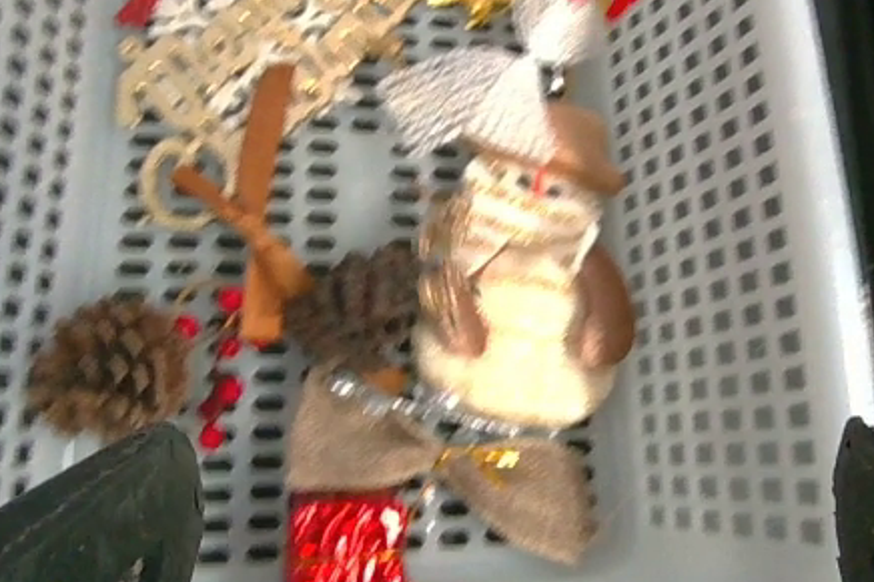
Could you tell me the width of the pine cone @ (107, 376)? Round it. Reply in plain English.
The pine cone @ (107, 376) is approximately 4cm in width.
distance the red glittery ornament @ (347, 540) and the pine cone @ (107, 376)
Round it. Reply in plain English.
Straight-line distance, the red glittery ornament @ (347, 540) to the pine cone @ (107, 376): 9cm.
